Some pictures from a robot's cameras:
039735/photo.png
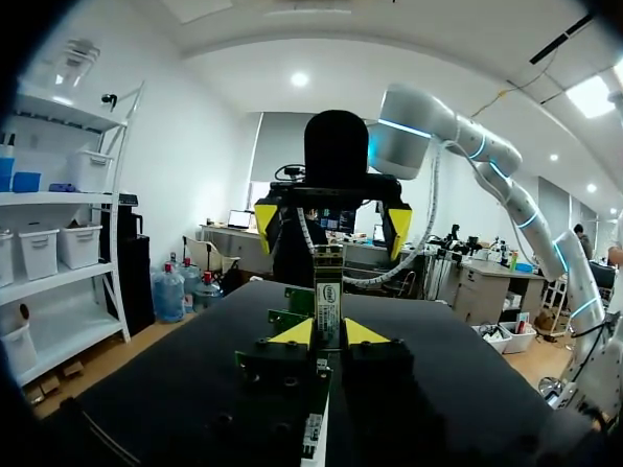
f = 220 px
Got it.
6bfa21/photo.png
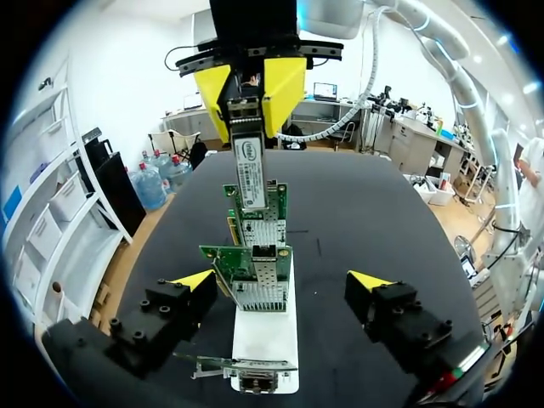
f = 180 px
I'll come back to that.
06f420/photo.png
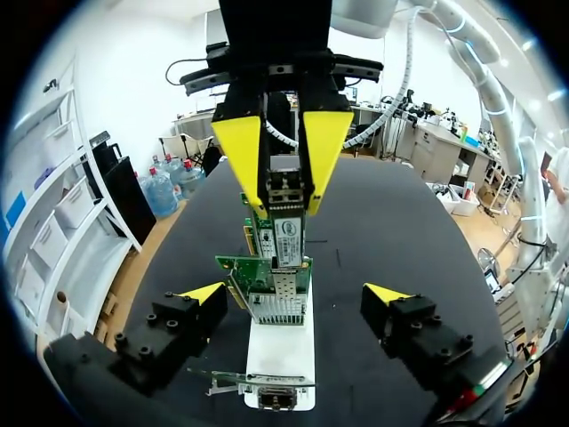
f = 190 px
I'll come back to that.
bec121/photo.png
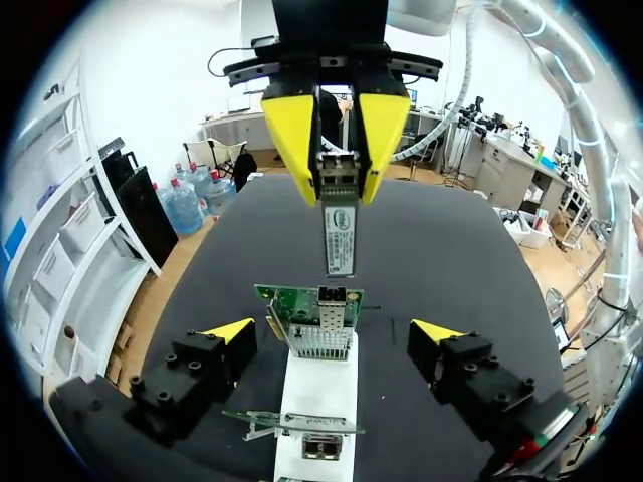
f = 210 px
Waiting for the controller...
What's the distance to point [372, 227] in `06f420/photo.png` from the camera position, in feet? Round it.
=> 1 ft
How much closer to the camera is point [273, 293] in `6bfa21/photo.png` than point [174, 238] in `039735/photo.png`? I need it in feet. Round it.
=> 7 ft
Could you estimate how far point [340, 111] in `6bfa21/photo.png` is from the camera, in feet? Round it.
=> 7 ft
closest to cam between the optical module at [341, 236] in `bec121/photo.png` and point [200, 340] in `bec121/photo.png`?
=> point [200, 340] in `bec121/photo.png`
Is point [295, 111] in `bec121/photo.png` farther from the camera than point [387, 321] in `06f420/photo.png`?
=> yep
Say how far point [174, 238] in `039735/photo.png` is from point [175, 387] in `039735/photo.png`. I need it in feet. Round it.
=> 8 ft
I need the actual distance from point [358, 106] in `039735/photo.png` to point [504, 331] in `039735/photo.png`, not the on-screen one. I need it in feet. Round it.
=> 10 ft
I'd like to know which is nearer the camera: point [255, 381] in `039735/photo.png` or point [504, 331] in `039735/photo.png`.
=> point [255, 381] in `039735/photo.png`
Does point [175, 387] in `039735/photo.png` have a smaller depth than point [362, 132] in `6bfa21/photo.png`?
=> yep
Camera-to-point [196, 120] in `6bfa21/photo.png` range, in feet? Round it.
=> 9 ft
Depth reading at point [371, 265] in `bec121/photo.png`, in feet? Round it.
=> 1 ft
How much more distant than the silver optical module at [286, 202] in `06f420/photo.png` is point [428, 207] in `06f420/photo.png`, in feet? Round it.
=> 1 ft
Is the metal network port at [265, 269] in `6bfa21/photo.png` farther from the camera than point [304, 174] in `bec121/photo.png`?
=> yep
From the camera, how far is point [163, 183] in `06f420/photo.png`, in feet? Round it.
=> 5 ft
